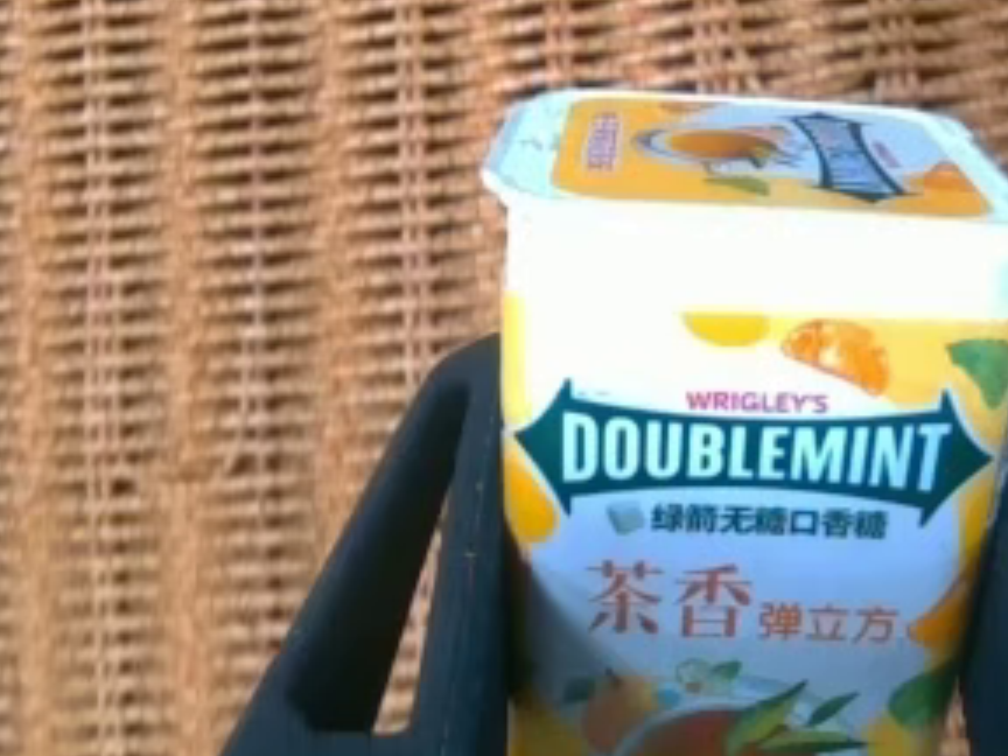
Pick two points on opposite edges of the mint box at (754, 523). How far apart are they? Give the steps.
True span: about 4.6 cm
Edges: (506, 509), (985, 537)
Span in the image = sqrt((985 - 506)^2 + (537 - 509)^2) = 480 px
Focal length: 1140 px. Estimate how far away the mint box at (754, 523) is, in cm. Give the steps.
Depth = focal length * true span / span in the image = 1140 * 4.6 / 480 = 10.9 cm
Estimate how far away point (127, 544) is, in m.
0.203
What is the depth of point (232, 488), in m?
0.202
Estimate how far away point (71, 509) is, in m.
0.204
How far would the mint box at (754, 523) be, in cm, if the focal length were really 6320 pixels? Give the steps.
Depth = focal length * true span / span in the image = 6320 * 4.6 / 480 = 60.6 cm
